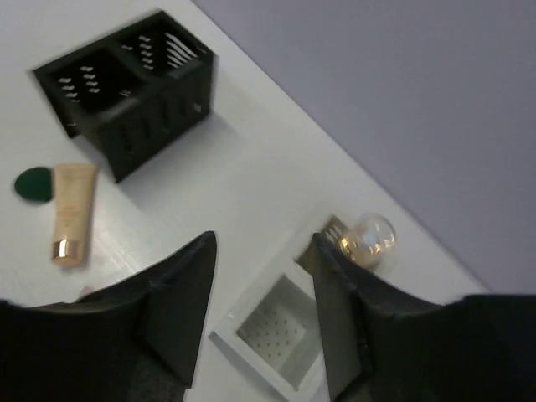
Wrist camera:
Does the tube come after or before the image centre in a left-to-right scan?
before

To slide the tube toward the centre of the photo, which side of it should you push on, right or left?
left

